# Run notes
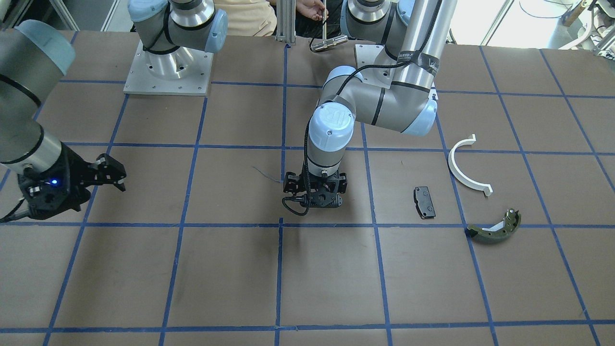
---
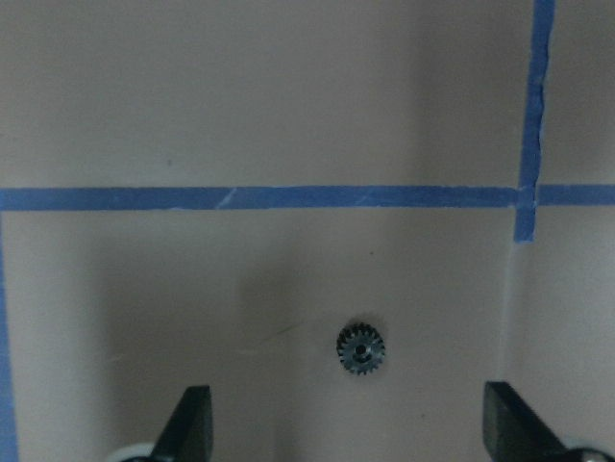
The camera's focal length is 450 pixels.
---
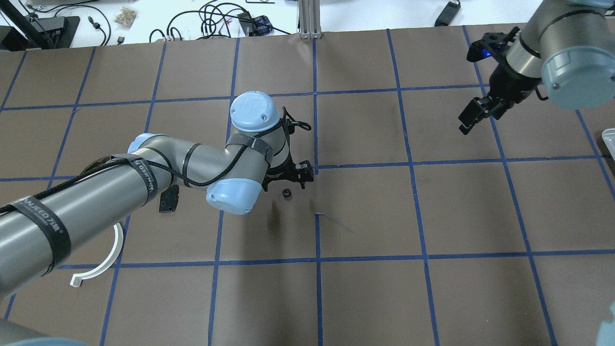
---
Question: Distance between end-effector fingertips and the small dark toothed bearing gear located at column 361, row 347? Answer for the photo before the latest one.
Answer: roughly 5.2cm

